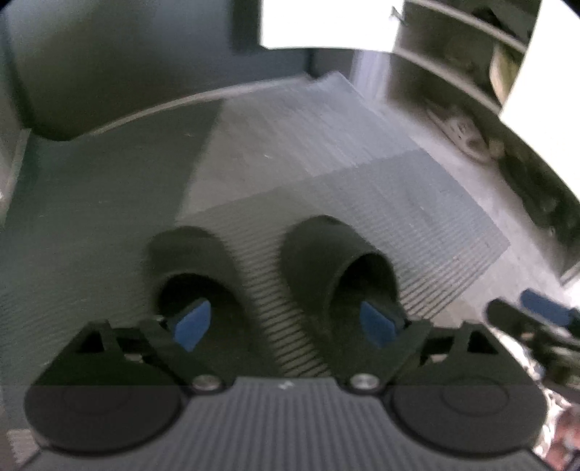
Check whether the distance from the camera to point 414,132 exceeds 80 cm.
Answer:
nope
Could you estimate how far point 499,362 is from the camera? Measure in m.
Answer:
0.056
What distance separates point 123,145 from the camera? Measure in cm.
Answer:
52.9
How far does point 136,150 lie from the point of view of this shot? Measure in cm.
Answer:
51.0
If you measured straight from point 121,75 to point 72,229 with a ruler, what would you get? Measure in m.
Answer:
0.420
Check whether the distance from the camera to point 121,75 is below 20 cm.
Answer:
nope
